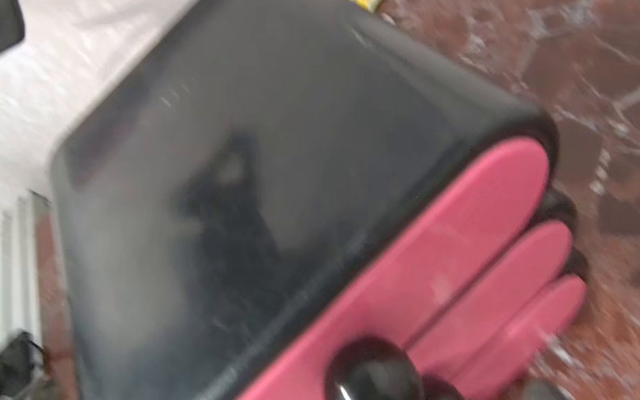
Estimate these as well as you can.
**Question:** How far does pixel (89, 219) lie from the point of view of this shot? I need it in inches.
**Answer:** around 8.5 in

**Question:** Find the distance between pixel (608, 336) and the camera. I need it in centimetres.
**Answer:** around 26.9 cm

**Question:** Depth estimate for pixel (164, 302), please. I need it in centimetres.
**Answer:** around 17.2 cm

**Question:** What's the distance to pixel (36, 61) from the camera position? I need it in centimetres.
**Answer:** around 55.5 cm

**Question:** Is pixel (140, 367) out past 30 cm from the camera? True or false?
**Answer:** false

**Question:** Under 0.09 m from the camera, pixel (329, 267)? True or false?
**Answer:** false

